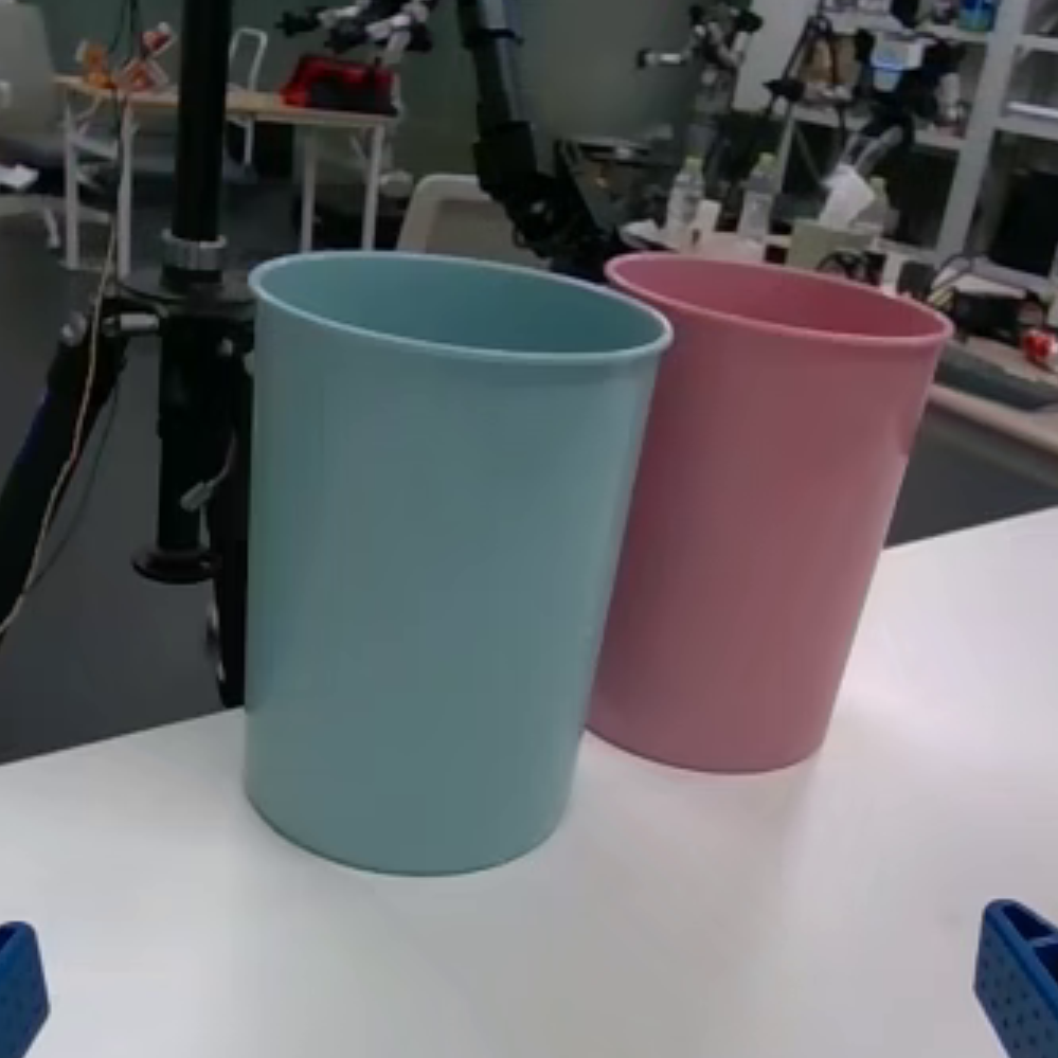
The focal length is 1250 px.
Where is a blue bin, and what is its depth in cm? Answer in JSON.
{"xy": [440, 509], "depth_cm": 44.1}
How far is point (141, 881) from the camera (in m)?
0.490
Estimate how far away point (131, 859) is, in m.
0.501
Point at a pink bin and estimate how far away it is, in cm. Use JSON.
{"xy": [779, 446], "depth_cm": 54.2}
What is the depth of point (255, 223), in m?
6.062
